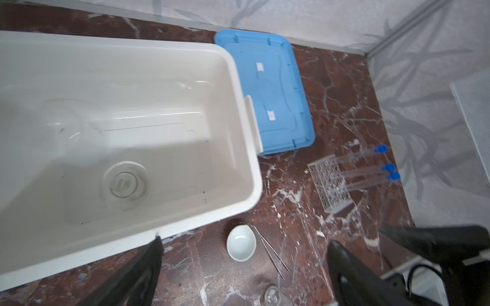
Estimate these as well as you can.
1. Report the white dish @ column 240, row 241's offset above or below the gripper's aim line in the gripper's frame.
241 mm down.
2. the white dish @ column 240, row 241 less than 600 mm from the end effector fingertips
Yep.
